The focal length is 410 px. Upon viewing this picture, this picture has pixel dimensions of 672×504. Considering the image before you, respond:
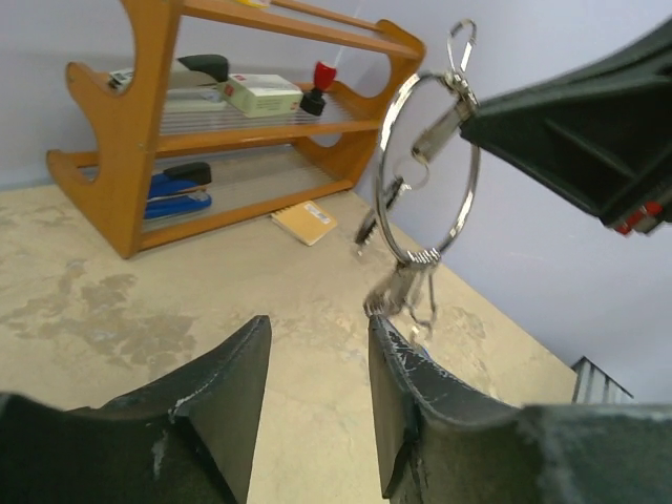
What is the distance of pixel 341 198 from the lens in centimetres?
81.4

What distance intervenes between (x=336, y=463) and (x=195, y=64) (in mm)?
463

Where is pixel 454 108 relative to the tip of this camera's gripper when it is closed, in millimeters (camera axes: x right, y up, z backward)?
(60, 92, -39)

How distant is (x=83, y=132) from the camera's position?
1.766 feet

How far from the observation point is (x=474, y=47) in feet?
2.28

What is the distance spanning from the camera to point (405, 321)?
61.7 cm

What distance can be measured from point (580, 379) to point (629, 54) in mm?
659

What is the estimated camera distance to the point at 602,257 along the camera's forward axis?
673mm

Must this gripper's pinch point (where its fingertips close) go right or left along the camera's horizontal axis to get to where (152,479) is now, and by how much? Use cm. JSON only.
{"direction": "left", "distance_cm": 1.8}

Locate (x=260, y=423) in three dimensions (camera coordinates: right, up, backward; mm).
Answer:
(-80, -167, -404)

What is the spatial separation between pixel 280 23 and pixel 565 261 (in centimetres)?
59.3

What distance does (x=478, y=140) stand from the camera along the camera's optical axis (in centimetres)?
19.3

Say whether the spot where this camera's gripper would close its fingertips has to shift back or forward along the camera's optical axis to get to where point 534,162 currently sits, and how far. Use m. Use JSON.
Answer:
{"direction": "forward", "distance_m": 0.048}

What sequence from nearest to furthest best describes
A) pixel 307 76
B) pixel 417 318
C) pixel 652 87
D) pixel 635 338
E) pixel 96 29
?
pixel 652 87 → pixel 96 29 → pixel 417 318 → pixel 635 338 → pixel 307 76

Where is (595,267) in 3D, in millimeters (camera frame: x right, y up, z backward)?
(430, -19, -683)

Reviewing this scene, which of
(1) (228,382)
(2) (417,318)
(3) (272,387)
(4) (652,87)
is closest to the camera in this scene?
(1) (228,382)

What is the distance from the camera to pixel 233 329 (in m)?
0.47

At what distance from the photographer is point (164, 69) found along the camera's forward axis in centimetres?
34.8

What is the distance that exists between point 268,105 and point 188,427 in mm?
552

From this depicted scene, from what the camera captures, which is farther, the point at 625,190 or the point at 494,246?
the point at 494,246

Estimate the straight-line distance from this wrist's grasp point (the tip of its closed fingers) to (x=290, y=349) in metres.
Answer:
0.35

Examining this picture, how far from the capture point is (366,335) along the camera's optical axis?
561 mm

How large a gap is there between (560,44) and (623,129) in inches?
22.05

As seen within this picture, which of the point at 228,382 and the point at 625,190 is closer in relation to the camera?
the point at 228,382

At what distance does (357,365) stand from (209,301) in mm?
198

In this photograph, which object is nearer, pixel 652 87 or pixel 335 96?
pixel 652 87

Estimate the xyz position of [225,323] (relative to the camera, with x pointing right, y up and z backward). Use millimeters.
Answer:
(-135, -79, -475)
